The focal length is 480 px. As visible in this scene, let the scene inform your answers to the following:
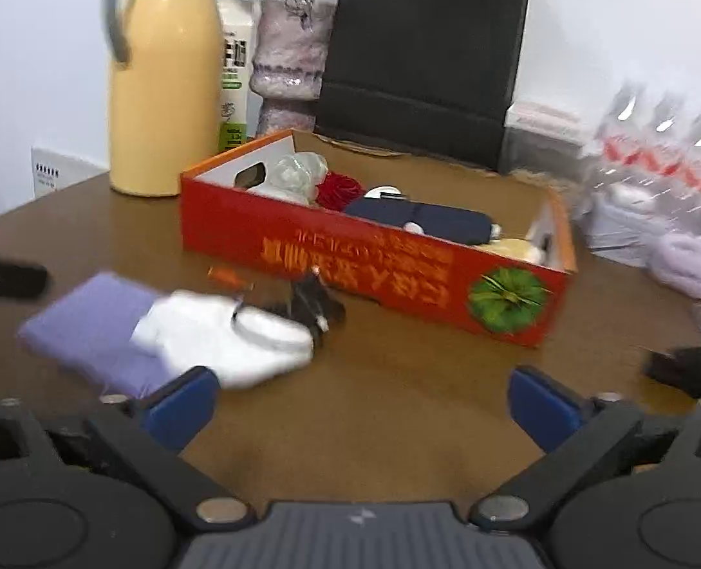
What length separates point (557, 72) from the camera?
1.847 ft

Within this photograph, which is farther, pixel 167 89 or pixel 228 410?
pixel 167 89

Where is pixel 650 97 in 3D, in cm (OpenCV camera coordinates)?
(40.0, -24.5, 51.3)

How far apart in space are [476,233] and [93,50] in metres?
0.954

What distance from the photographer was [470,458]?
24.7cm

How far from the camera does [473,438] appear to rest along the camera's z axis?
0.260 metres

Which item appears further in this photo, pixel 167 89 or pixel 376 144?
pixel 376 144

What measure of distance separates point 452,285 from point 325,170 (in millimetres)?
238

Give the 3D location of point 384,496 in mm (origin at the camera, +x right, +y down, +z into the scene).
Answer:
(16, 105, 221)

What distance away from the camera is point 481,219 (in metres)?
0.418

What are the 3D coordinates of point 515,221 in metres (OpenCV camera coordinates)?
(0.183, -0.069, 0.508)

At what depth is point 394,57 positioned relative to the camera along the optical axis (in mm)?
549

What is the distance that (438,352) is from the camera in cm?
32.7

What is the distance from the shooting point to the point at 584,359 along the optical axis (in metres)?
0.337

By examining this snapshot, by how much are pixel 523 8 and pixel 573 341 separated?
374mm

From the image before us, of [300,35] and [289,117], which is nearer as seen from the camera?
[300,35]

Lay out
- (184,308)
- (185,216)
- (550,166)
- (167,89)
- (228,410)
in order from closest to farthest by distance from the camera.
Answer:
(228,410)
(184,308)
(185,216)
(167,89)
(550,166)

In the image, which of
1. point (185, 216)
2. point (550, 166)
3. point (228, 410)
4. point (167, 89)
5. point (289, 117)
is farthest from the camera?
point (289, 117)

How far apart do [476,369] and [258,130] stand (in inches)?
20.28

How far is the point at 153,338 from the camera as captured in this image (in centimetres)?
27.9

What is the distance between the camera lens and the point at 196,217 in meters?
0.387

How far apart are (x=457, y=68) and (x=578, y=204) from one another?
221 mm

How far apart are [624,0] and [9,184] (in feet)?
5.294
